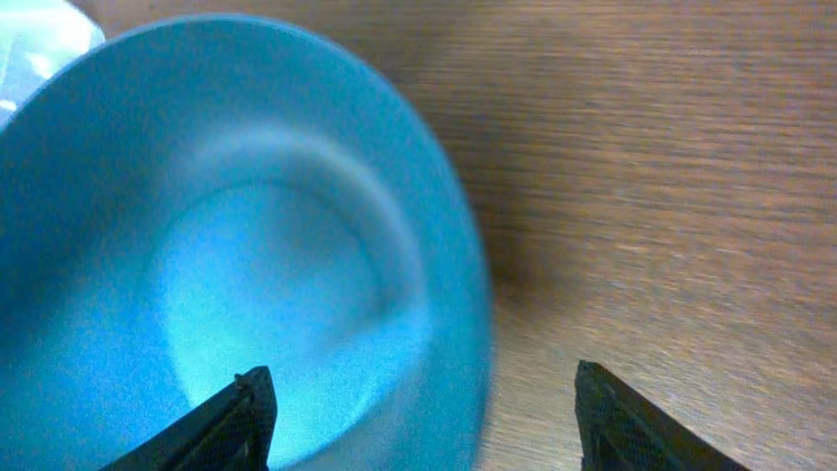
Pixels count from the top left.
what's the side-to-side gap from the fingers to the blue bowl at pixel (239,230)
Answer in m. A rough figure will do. left 0.07 m
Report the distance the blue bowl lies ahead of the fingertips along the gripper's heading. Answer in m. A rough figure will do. 0.09 m
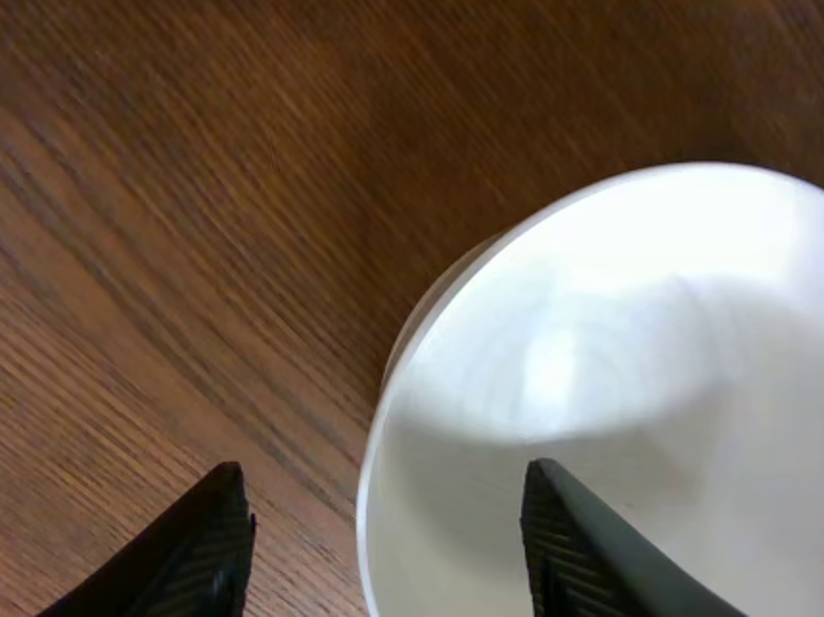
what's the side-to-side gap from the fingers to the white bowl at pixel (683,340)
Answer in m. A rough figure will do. right 0.08 m
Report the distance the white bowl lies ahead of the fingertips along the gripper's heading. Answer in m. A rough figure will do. 0.07 m
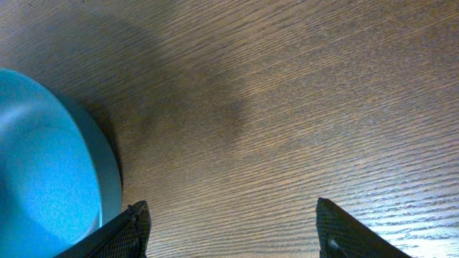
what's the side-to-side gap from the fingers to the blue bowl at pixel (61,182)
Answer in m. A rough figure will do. left 0.16 m
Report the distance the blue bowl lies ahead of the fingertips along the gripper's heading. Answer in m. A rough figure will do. 0.10 m
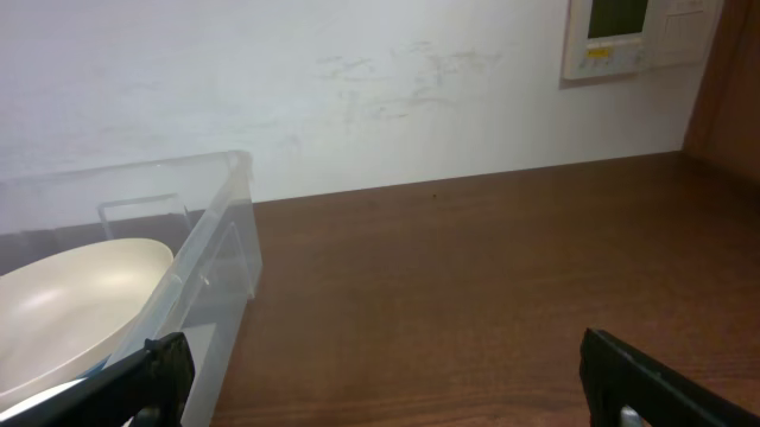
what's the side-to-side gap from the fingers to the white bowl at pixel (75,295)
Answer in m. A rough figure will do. left 0.30 m
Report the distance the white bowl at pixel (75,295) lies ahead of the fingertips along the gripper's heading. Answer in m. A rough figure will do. 0.24 m
